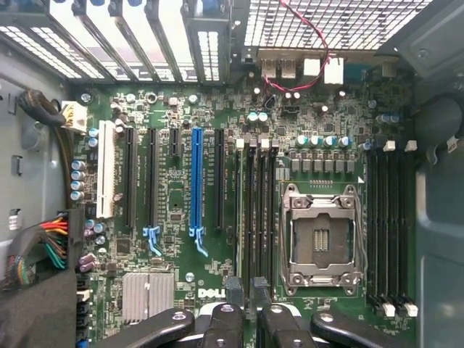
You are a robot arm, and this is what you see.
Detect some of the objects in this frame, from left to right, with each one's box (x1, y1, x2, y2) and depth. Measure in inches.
- multicolored wire bundle: [6, 215, 68, 286], 9.0 in
- green computer motherboard: [75, 70, 415, 343], 10.6 in
- white PCI slot: [96, 120, 115, 218], 10.1 in
- black PCIe slot: [123, 128, 138, 228], 10.2 in
- black PCIe slot: [146, 128, 158, 227], 10.2 in
- black RAM slot: [169, 128, 181, 157], 10.3 in
- blue PCIe slot: [188, 128, 208, 257], 10.1 in
- black PCIe slot: [214, 129, 225, 230], 10.4 in
- black PCIe slot: [232, 152, 241, 276], 10.5 in
- black PCIe slot: [243, 147, 256, 298], 10.4 in
- silver heatsink: [244, 0, 432, 50], 8.0 in
- black PCIe slot: [254, 149, 267, 276], 10.5 in
- black PCIe slot: [265, 148, 278, 298], 10.6 in
- black PCIe slot: [366, 152, 378, 304], 10.6 in
- black RAM slot: [376, 152, 389, 297], 10.6 in
- black PCIe slot: [387, 152, 401, 298], 10.6 in

